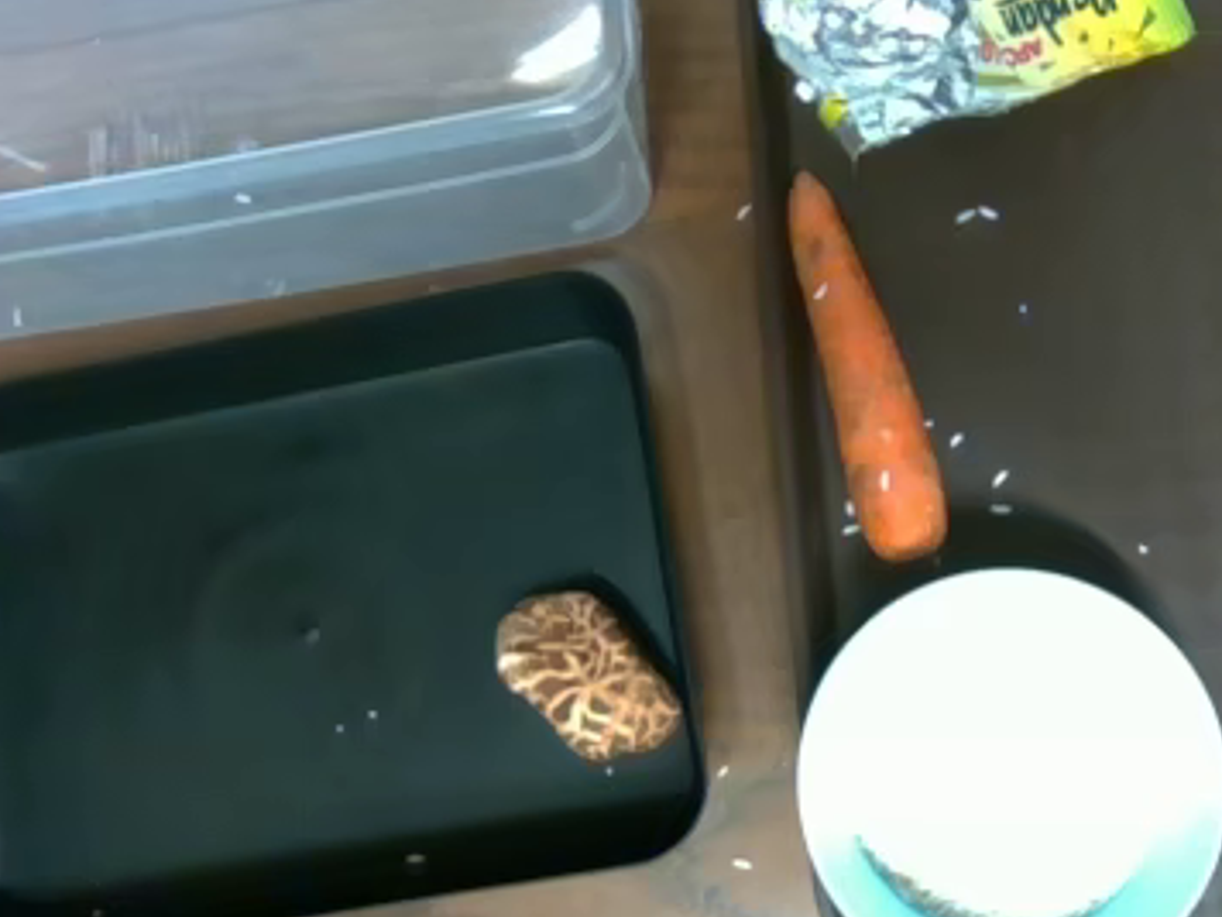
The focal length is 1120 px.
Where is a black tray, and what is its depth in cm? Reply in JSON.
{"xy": [190, 551], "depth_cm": 38.9}
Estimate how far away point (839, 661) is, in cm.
31.5
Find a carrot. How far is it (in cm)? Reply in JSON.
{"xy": [890, 468], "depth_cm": 34.5}
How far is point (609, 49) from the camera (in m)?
0.298
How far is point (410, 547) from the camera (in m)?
0.382
